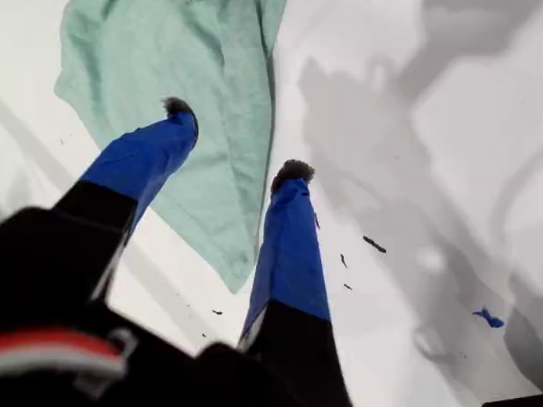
In this image, the depth of the spot at pixel (x=360, y=286) is roughly 0.28m.
The image puts the spot at pixel (x=476, y=71) at a depth of 0.21m.
The distance of the spot at pixel (x=360, y=286) from the spot at pixel (x=387, y=78) is about 0.13m.
In this image, the depth of the spot at pixel (x=496, y=374) is roughly 0.24m.
Measured from the camera, the spot at pixel (x=177, y=278) is 0.38m away.
Of the pair the spot at pixel (x=178, y=335) and the spot at pixel (x=387, y=78), the one farther out is the spot at pixel (x=178, y=335).
In camera coordinates, the spot at pixel (x=207, y=266) has a depth of 0.36m.
